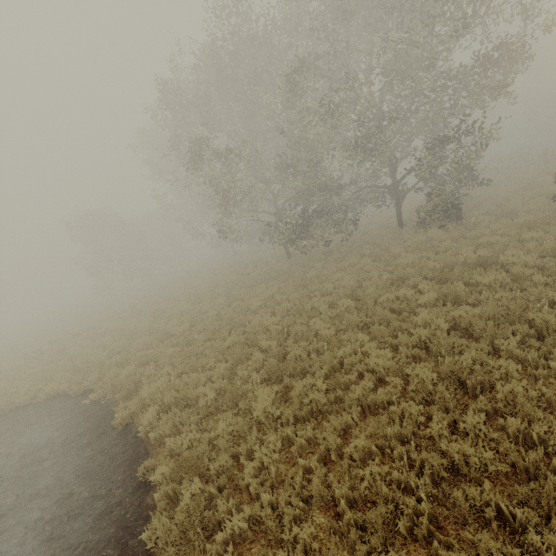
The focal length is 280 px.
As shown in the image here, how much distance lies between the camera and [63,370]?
14.0 metres

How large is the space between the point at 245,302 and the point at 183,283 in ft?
54.4

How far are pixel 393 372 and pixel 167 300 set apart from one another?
808 inches

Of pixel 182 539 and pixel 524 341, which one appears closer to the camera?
pixel 182 539

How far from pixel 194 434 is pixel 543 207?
61.0 feet

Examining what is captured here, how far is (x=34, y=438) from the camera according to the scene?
929cm

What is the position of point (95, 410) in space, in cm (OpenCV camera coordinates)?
(-635, 462, 970)

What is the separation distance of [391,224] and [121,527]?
23408mm

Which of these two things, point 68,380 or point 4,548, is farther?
point 68,380

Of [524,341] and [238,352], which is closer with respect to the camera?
[524,341]

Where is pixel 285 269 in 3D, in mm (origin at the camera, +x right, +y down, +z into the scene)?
(489, -547, 18422)

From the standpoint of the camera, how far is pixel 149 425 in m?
7.64

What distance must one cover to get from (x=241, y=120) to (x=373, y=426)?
23.0m

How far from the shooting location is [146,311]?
21859mm

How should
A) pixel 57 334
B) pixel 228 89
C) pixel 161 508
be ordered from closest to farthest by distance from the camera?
pixel 161 508 < pixel 228 89 < pixel 57 334

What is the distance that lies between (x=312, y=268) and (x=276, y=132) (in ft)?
39.6

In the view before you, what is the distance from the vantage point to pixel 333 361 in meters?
7.33

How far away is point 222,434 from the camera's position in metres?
6.16

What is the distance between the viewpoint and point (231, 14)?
1608 cm

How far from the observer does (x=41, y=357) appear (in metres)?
17.3

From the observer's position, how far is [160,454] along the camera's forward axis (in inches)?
257

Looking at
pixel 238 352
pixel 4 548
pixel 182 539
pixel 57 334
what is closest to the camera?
pixel 182 539
